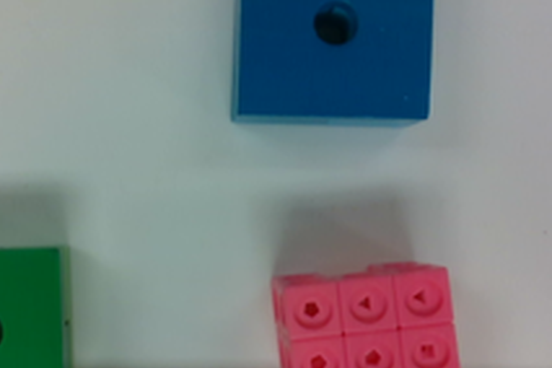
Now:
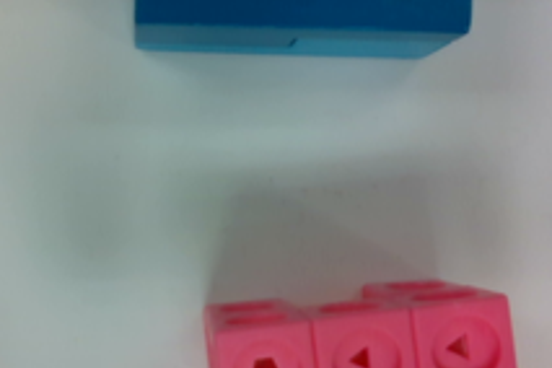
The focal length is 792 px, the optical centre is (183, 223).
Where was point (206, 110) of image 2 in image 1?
[272, 158]
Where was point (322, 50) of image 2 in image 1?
[343, 124]
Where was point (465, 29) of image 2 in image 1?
[425, 116]
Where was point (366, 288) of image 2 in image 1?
[370, 266]
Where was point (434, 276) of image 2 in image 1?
[411, 258]
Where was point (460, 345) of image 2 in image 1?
[420, 296]
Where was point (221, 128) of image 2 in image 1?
[282, 169]
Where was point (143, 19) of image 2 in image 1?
[243, 112]
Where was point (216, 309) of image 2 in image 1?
[281, 277]
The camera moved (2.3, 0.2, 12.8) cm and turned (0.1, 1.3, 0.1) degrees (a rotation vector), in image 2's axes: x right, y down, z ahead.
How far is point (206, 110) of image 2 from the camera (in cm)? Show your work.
Match in image 1: (272, 158)
Lens distortion: small
Without the rotation = (272, 158) rotated by (-0.1, -1.3, -0.1) degrees = (254, 159)
Shift in y = 159 − 110 = 49 px
Pixels from centre = 159 − 223 = -64 px
Depth = (focal length × move down − pixels from centre × move ahead) / shift = (792 × 0.2 − (-64) × 12.8) / 49 = (158.4 − (-819.2)) / 49 = 977.6 / 49 = 20.0 cm
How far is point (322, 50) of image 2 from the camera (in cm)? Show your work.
Match in image 1: (343, 124)
Lens distortion: small
Without the rotation = (343, 124) rotated by (-0.1, -1.3, -0.1) degrees = (324, 126)
Shift in y = 126 − 50 = 76 px
Pixels from centre = 126 − 223 = -97 px
Depth = (focal length × move down − pixels from centre × move ahead) / shift = (792 × 0.2 − (-97) × 12.8) / 76 = (158.4 − (-1241.6)) / 76 = 1400 / 76 = 18.4 cm
